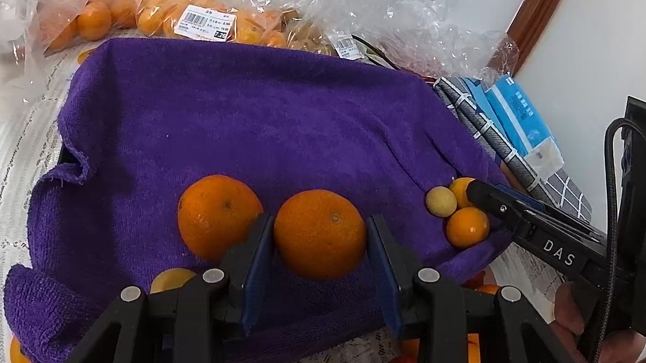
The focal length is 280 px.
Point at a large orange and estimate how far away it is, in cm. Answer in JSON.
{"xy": [318, 228], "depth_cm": 10.5}
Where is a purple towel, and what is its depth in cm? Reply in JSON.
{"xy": [154, 115], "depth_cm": 17.1}
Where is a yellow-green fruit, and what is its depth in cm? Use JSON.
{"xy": [441, 203], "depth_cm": 19.8}
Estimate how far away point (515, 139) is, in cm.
32.6
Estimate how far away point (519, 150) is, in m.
0.313
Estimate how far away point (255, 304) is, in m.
0.077
